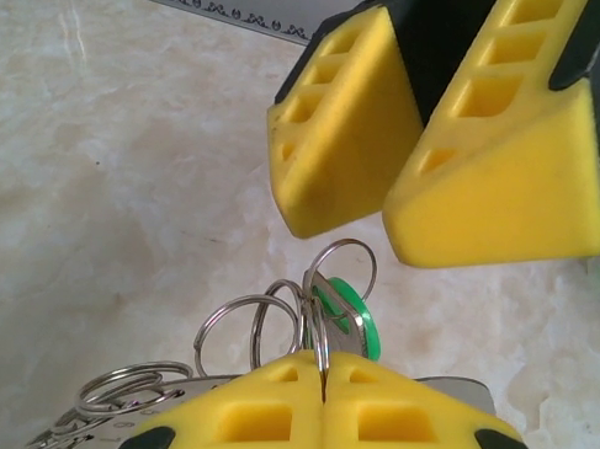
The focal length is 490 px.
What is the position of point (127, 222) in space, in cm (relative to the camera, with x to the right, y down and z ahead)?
(-13.2, -0.2, 37.9)

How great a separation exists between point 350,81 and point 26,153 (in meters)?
0.38

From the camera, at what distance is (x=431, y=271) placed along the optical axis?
1.265ft

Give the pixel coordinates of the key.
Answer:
(345, 301)

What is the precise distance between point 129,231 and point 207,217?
59 mm

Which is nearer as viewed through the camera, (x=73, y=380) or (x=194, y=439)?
(x=194, y=439)

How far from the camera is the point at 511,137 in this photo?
75mm

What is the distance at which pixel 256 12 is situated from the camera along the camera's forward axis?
26.14 inches

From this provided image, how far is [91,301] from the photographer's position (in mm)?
333

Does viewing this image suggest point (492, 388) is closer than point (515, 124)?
No

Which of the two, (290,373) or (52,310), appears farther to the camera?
(52,310)

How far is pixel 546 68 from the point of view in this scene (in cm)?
7.8

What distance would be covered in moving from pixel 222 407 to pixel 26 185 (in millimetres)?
381

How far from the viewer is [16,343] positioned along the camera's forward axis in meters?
0.31

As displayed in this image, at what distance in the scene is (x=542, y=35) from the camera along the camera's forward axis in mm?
83

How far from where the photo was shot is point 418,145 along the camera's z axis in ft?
0.29

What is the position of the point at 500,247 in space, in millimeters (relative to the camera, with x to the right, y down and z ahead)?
(36, 4, 86)

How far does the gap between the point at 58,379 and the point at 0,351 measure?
0.04 m
